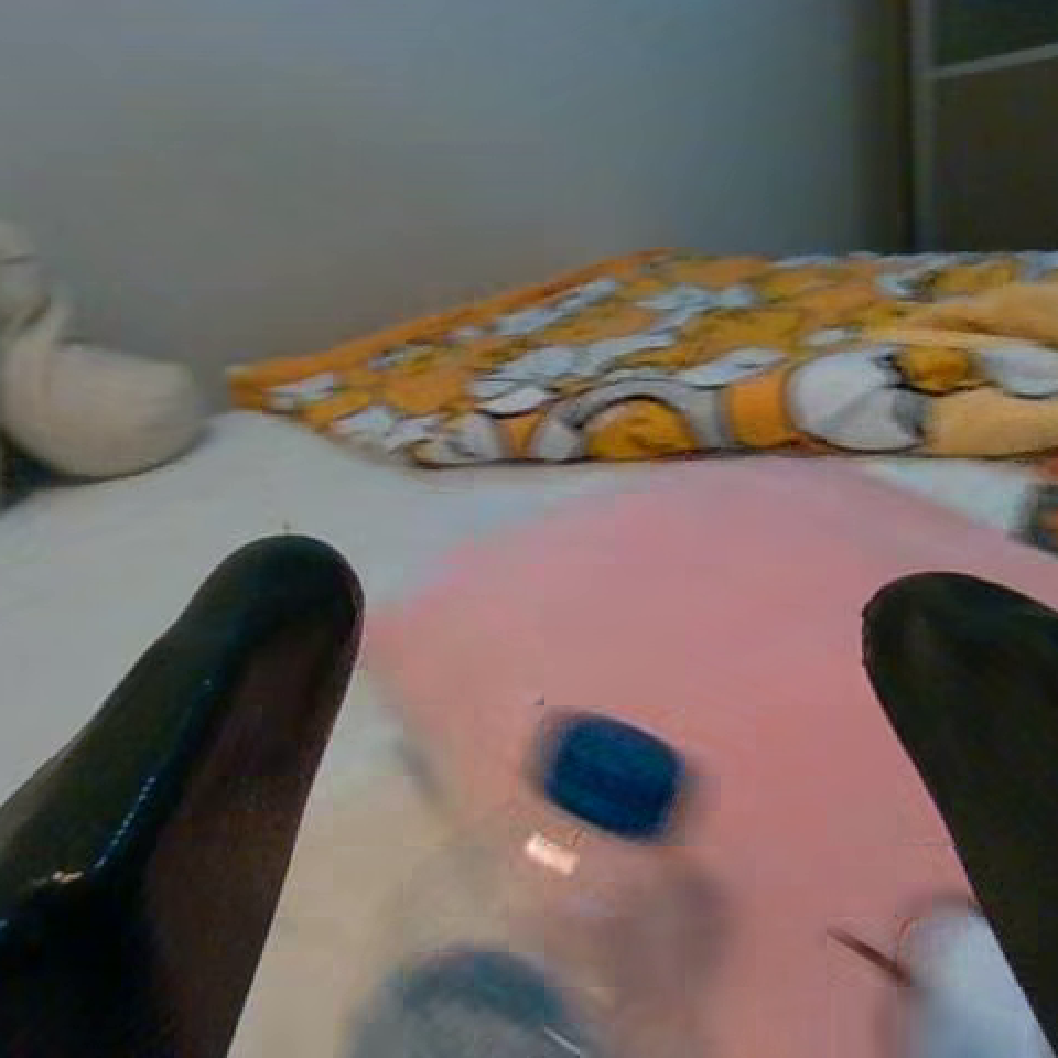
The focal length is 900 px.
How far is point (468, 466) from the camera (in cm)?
80.6
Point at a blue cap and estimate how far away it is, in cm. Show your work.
Pixel: (611, 772)
Edge pixels: (543, 745), (673, 801)
Span in pixels = sqrt((673 - 543)^2 + (801 - 745)^2) = 142 px
Real span: about 2.6 cm
Depth = focal length * real span / span in pixels = 900 * 2.6 / 142 = 16.5 cm
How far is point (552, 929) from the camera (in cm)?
19.5
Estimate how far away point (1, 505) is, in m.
0.956
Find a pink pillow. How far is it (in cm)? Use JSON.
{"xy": [688, 607], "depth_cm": 26.8}
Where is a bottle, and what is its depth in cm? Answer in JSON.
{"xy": [552, 937], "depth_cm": 19.4}
